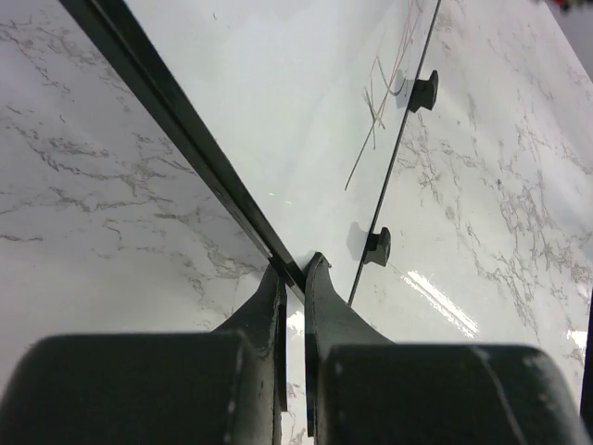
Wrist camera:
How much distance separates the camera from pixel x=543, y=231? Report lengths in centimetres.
41.7 cm.
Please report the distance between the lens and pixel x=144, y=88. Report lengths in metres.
0.068 m.
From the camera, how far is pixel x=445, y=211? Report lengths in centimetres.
32.1 cm.
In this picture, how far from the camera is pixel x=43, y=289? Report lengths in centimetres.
15.8 cm.
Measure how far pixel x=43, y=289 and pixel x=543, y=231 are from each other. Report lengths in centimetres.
47.2 cm.
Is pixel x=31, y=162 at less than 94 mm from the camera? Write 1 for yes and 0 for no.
0
